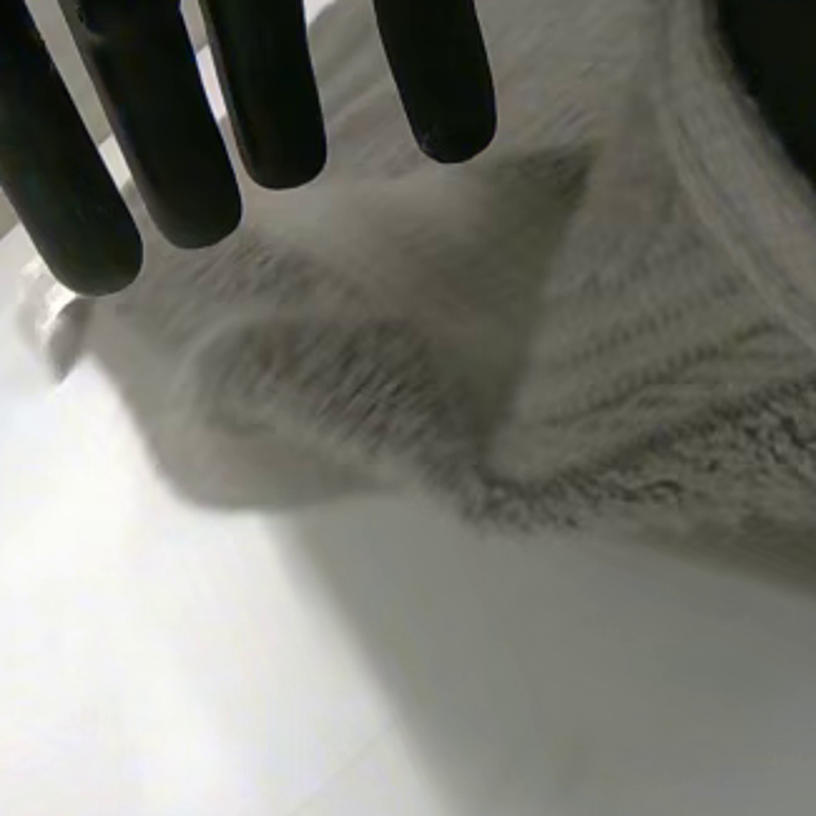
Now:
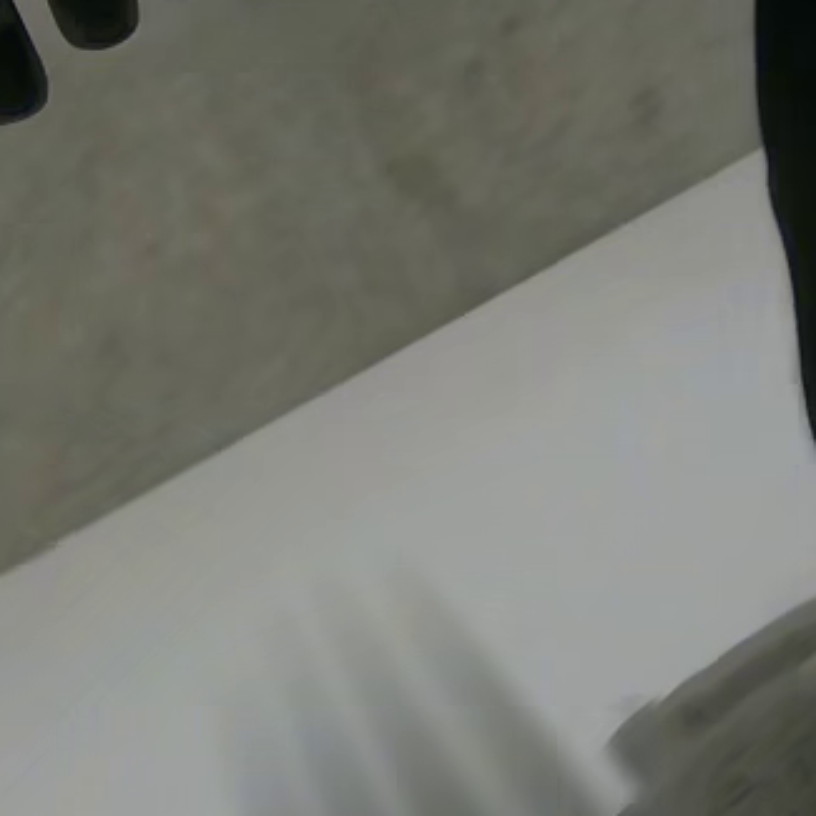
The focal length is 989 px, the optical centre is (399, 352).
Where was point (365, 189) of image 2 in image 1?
out of view
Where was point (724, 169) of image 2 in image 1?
out of view
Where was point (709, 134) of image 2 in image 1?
out of view
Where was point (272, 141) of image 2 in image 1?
out of view
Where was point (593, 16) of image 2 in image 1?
out of view
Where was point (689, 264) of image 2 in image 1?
out of view
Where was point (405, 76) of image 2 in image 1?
out of view
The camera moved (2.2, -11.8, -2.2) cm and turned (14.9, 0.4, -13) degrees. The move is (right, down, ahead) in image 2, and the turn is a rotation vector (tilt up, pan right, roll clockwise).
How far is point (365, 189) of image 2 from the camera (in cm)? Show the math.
Match in image 1: out of view, so can't triangulate
Depth by eye: about 67.0 cm
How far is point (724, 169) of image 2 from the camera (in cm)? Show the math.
Match in image 1: out of view, so can't triangulate
Depth by eye: about 74.6 cm
